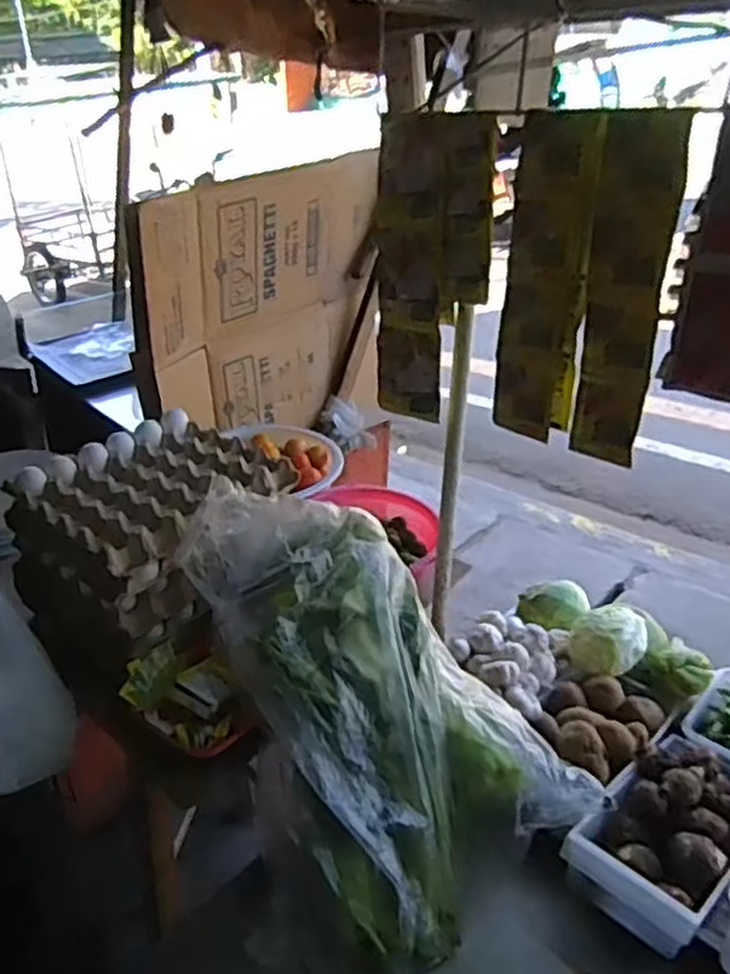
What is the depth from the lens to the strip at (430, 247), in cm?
82.9
